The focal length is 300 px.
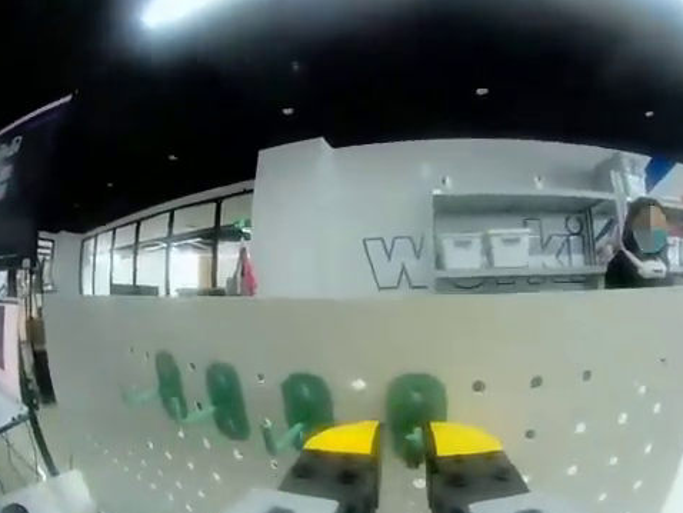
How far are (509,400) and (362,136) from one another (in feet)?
9.817

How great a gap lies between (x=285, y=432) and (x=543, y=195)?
2272 mm

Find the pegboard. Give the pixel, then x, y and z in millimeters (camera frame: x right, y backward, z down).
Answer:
(552,400), at (87, -95, 62)

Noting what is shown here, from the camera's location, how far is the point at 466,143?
2568mm

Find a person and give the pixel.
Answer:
(639,260)

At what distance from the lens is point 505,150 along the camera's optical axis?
96.37 inches

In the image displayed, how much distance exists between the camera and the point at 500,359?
105 millimetres

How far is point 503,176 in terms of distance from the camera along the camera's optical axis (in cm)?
242.8

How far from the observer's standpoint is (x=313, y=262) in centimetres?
271.0

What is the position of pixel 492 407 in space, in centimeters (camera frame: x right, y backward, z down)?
(6.1, -10.3, 6.3)

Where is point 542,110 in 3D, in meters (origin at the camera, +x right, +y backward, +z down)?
(1.688, -2.021, -1.356)

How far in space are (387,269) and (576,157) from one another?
7.277 feet

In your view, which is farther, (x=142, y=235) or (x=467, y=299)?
(x=142, y=235)

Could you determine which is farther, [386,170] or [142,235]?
[142,235]

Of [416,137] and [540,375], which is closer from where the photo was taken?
[540,375]

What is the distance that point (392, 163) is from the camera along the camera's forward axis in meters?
2.768

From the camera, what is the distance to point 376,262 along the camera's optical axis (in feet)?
8.849

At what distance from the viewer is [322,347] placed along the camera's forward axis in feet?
0.421

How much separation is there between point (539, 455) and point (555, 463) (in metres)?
0.012
